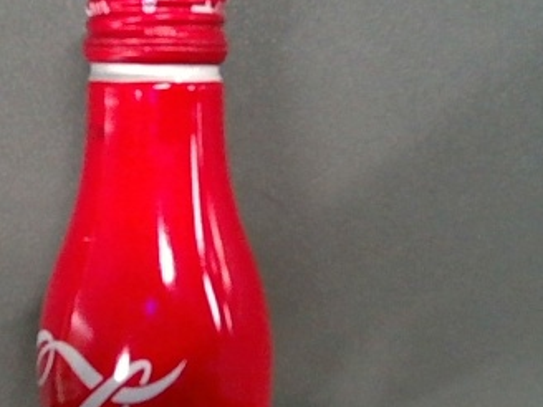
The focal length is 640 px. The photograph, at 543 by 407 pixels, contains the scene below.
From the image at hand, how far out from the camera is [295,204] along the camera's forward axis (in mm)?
168

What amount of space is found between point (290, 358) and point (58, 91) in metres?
0.093

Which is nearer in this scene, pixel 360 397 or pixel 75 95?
pixel 75 95

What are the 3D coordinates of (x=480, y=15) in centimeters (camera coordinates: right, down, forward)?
(5.1, -4.6, 16.9)

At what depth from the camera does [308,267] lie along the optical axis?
0.172 meters

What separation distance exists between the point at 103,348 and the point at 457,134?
109mm

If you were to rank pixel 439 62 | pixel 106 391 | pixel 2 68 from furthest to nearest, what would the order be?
pixel 439 62 → pixel 2 68 → pixel 106 391

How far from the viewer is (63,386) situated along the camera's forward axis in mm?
112

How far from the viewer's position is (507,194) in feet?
0.588

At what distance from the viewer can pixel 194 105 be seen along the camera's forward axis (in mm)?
119

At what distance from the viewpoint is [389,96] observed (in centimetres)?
16.8

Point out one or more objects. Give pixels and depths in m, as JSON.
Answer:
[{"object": "red cap", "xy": [154, 9], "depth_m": 0.115}, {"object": "bottle", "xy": [158, 285], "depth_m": 0.112}]

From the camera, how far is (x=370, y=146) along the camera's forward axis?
169 mm

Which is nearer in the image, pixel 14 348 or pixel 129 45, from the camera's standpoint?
pixel 129 45

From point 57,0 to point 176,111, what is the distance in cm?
5.4

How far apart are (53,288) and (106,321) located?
17 mm

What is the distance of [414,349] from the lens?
0.183m

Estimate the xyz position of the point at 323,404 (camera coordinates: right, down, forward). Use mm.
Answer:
(14, 57, 180)
